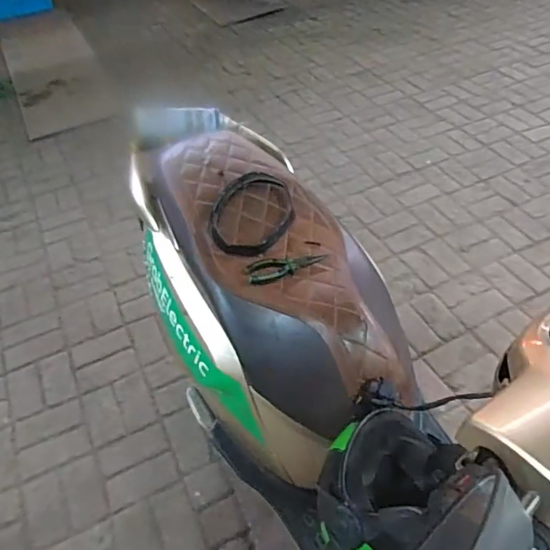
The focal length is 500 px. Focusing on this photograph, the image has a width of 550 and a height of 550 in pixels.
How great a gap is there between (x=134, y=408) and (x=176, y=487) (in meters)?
0.309

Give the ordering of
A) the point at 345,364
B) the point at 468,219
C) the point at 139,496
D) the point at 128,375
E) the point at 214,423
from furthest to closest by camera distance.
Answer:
1. the point at 468,219
2. the point at 128,375
3. the point at 139,496
4. the point at 214,423
5. the point at 345,364

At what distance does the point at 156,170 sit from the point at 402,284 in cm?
105.8

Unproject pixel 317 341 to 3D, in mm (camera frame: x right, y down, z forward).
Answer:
(72, 112, 846)

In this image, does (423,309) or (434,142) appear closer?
(423,309)

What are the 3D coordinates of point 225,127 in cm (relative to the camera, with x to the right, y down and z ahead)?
(-12.1, -36.2, 122.8)

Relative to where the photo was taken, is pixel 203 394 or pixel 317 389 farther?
pixel 203 394

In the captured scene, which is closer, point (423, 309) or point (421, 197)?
point (423, 309)

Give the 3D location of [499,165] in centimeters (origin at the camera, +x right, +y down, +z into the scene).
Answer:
(106.6, -52.1, 235.8)

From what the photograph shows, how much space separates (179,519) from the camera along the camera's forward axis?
1421 mm

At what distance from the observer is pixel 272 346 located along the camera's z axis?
2.968 ft

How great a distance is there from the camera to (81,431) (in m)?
1.608

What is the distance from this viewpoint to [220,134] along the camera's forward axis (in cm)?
116.7

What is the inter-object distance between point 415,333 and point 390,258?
38.4 centimetres

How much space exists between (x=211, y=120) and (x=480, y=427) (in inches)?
40.22

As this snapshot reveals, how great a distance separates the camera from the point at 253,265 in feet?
3.121

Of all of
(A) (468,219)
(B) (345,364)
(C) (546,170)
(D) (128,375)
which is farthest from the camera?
(C) (546,170)

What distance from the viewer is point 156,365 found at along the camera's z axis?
177.6 centimetres

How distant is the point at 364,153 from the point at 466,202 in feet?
1.907

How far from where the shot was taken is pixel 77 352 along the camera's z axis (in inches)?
72.72

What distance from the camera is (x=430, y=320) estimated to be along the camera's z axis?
1.812 metres

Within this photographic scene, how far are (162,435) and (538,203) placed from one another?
1821mm

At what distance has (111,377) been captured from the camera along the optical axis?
69.68 inches
